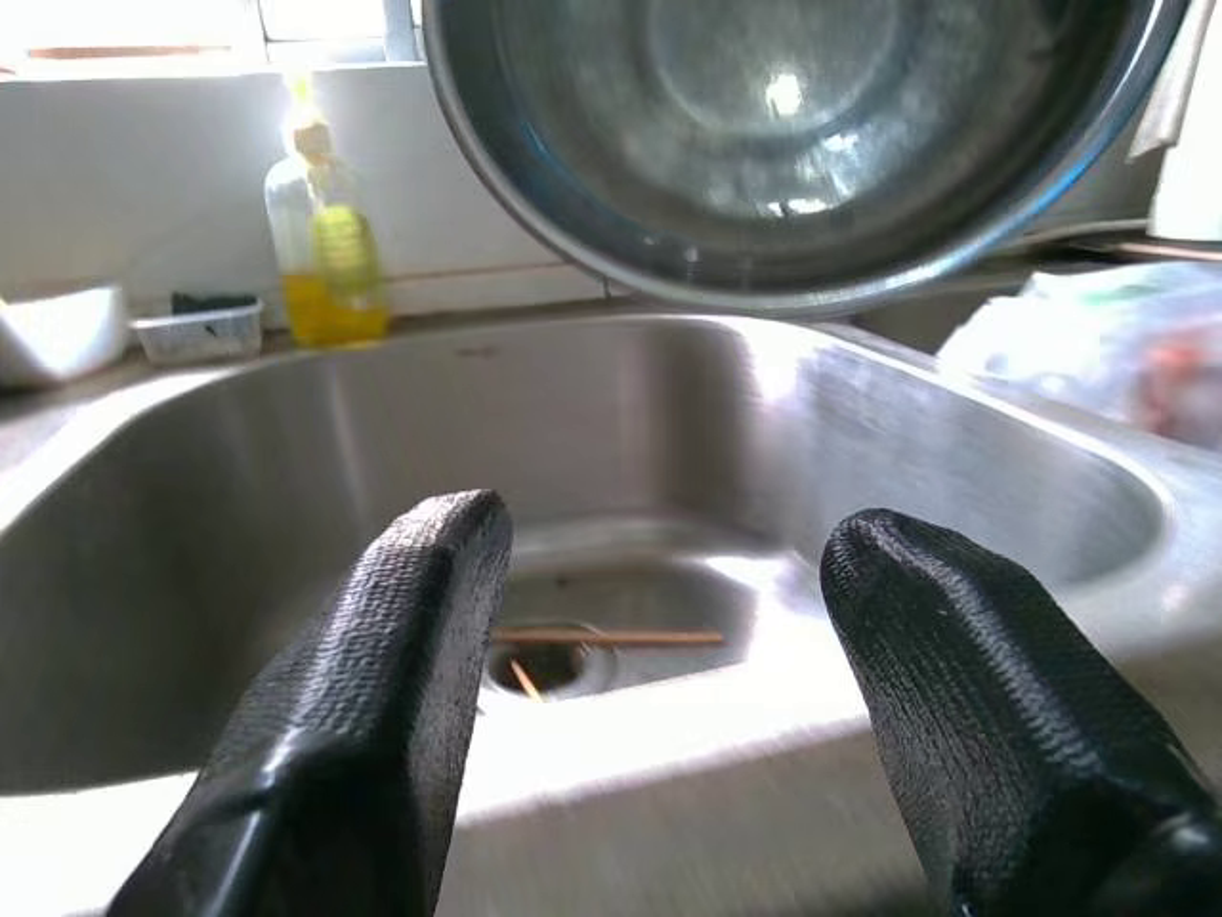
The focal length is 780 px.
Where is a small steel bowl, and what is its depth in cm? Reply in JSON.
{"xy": [812, 157], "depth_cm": 19.1}
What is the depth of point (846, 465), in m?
0.508
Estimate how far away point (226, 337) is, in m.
0.524
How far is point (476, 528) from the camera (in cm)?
8.8
